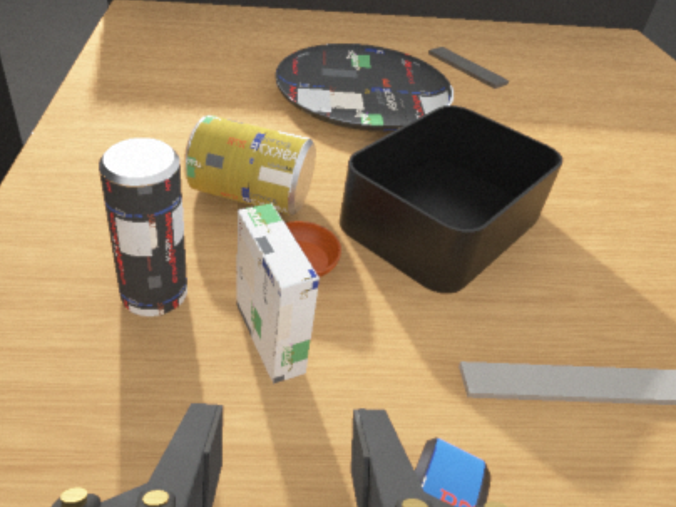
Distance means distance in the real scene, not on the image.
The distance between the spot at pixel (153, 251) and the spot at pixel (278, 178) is 5.9 inches.
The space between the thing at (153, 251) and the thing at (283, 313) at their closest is 1.6 inches.
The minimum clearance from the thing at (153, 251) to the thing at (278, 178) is 3.5 inches.
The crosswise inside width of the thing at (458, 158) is 5.1 inches.
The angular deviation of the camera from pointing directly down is 47 deg.
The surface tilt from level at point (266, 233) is 0 deg.
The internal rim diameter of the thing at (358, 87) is 8.9 inches.
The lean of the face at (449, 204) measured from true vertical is 90 deg.
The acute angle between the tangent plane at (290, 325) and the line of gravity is 0 deg.
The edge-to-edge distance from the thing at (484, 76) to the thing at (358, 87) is 2.5 inches.
